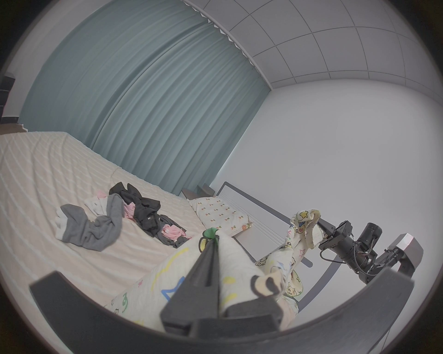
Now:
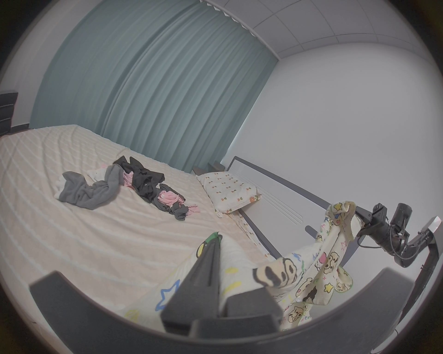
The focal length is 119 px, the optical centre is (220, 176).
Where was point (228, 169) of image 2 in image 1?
[218, 194]
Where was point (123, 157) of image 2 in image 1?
[120, 183]
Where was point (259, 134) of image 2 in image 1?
[249, 163]
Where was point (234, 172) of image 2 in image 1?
[224, 198]
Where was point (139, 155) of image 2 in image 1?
[131, 177]
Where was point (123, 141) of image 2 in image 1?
[114, 156]
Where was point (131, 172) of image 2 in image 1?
[132, 203]
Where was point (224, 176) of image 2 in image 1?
[215, 202]
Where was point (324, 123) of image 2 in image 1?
[311, 159]
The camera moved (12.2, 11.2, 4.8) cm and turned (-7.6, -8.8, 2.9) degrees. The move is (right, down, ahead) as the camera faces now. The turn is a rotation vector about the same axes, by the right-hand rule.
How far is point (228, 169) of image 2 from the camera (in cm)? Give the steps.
In image 1: (218, 194)
Lens distortion: small
Without the rotation = (218, 194) rotated by (7.6, 8.8, -2.9) degrees = (237, 178)
Shift in x = 237 - 228 = 9 px, too small to triangulate
Depth ≈ 156.0 cm
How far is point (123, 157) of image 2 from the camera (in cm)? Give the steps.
In image 1: (120, 183)
Lens distortion: too large to triangulate
Depth ≈ 63.1 cm
